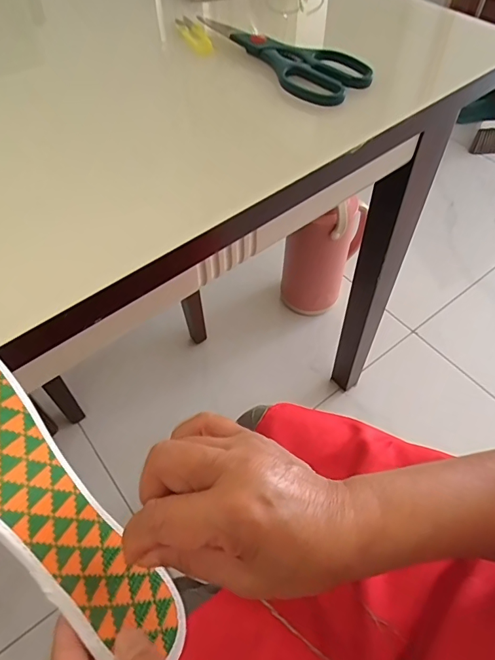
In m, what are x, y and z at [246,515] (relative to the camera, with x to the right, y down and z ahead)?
(0.000, 0.080, 0.193)

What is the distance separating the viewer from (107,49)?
0.793 m

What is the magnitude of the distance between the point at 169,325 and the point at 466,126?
1.351 meters

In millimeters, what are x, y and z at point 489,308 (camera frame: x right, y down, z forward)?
(700, -63, 1296)

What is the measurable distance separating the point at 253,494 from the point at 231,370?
937 mm

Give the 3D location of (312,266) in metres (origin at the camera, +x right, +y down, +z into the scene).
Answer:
(0.153, -0.149, 1.053)

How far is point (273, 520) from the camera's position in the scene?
0.197 meters

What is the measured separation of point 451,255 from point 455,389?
66.8 centimetres

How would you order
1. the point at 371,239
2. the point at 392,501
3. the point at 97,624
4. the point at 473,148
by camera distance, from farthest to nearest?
the point at 473,148, the point at 371,239, the point at 392,501, the point at 97,624

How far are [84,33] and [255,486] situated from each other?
877 mm

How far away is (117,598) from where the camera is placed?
22.3 cm

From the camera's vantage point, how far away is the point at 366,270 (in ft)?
2.470

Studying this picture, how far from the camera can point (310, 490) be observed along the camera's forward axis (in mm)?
222

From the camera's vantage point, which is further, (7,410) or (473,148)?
(473,148)

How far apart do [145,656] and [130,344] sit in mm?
955

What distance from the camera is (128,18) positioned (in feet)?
2.416

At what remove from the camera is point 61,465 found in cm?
24.3

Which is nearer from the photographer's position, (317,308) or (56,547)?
(56,547)

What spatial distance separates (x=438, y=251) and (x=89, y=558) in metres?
1.617

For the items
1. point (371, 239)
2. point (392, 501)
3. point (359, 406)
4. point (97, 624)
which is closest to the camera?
point (97, 624)

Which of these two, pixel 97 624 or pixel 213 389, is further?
pixel 213 389

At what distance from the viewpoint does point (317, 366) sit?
43.67 inches

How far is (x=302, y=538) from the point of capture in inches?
7.91
